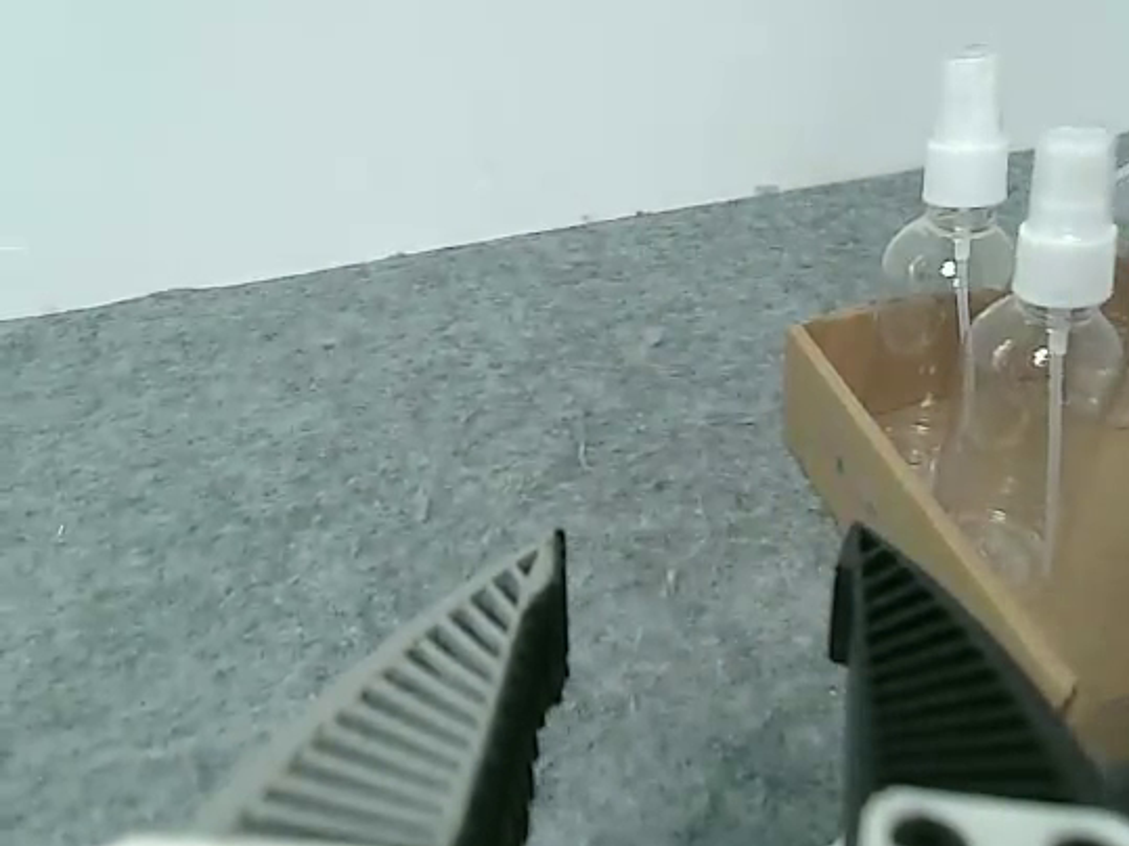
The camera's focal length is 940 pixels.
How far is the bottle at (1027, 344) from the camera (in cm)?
22.2
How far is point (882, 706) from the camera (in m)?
0.093
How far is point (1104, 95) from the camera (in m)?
0.487
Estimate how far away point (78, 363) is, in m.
0.363
